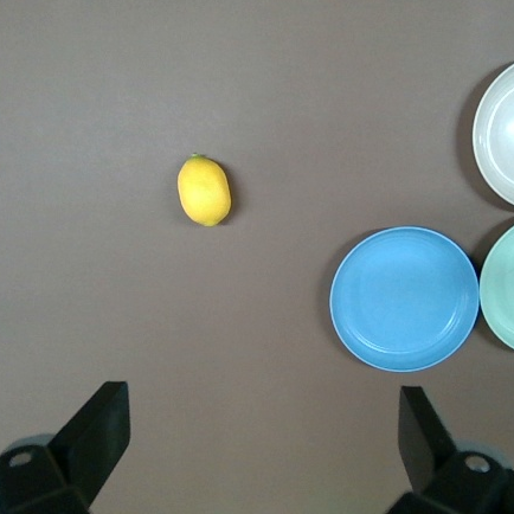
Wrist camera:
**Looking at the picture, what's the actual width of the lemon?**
6 cm

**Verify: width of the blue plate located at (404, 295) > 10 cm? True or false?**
true

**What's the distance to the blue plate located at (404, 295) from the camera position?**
62 cm

